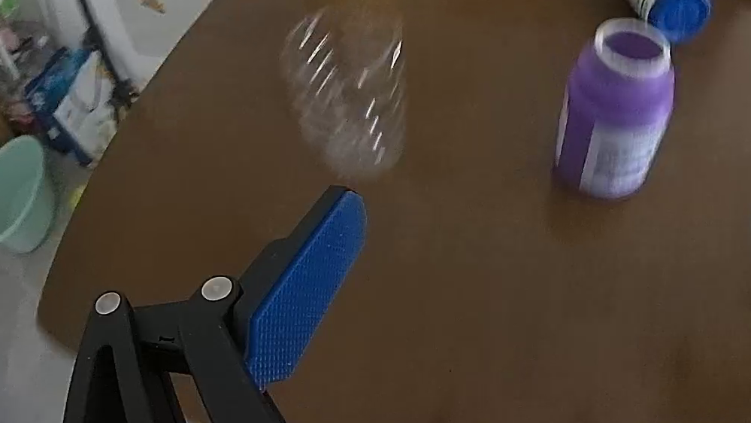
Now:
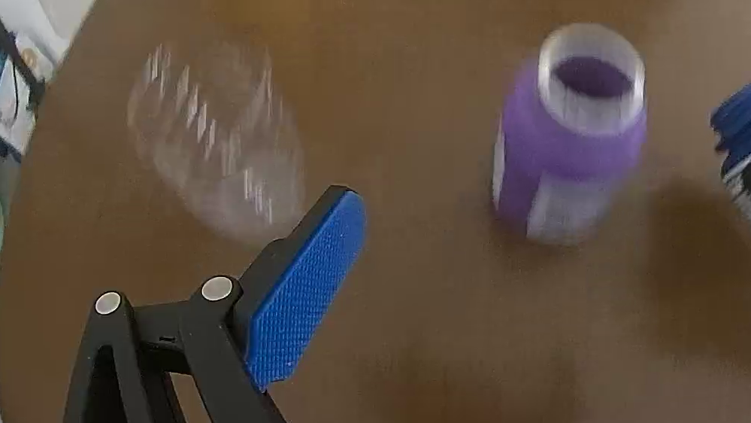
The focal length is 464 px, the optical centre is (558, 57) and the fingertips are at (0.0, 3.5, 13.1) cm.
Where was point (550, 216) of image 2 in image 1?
[600, 163]
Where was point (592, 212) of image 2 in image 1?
[635, 165]
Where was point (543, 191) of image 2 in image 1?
[595, 138]
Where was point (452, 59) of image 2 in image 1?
[528, 68]
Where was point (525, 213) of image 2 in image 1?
[580, 165]
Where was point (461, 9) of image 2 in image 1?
[535, 33]
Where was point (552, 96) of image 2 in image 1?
[604, 54]
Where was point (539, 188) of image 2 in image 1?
[592, 136]
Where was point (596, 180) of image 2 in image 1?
[638, 125]
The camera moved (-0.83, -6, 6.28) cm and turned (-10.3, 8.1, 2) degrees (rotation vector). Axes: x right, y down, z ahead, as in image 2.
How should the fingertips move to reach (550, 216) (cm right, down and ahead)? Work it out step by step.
Match in image 1: (600, 163)
Lens distortion: small
Without the rotation = (600, 163) rotated by (10.3, -8.1, -2) degrees = (536, 77)
Shift in y = 77 - 216 = -139 px
Pixels from centre = 77 - 57 = 20 px
Depth = (focal length × move down - pixels from centre × move ahead) / shift = (464 × (-6) - 20 × 6.28) / (-139) = (-2784 - 125.6) / (-139) = -2909.6 / (-139) = 20.9 cm
Right of the camera ≈ -0.4 cm
Down from the camera ≈ 7.5 cm
From the fingertips = (right, down, depth) - fingertips = (-0.4, 7.5, 20.9) - (0.0, 3.5, 13.1) = (-0.4, 4.0, 7.8) cm
Between the fingers? no
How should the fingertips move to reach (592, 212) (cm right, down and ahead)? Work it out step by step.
Match in image 1: (635, 165)
Lens distortion: small
Without the rotation = (635, 165) rotated by (10.3, -8.1, -2) degrees = (570, 77)
Shift in y = 77 - 212 = -135 px
Pixels from centre = 77 - 57 = 20 px
Depth = (focal length × move down - pixels from centre × move ahead) / shift = (464 × (-6) - 20 × 6.28) / (-135) = (-2784 - 125.6) / (-135) = -2909.6 / (-135) = 21.6 cm
Right of the camera ≈ 1.7 cm
Down from the camera ≈ 7.5 cm
From the fingertips = (right, down, depth) - fingertips = (1.7, 7.5, 21.6) - (0.0, 3.5, 13.1) = (1.7, 4.0, 8.5) cm
Between the fingers? no
